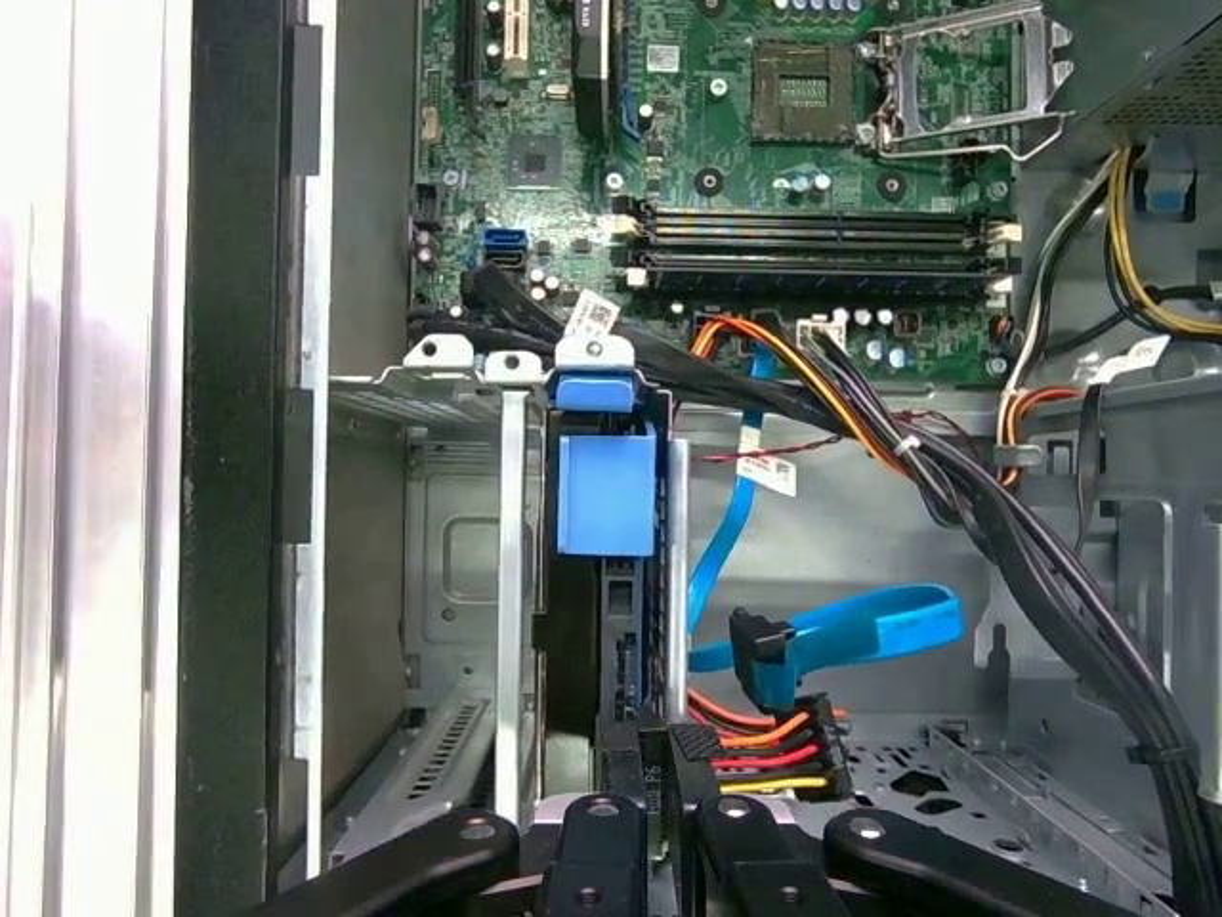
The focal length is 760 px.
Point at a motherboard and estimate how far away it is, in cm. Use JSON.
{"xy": [669, 157], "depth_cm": 31.0}
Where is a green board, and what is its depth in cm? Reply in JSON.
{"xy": [684, 52], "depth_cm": 31.1}
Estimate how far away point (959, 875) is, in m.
0.10
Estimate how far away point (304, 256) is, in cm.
15.8
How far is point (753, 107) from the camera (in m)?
0.31
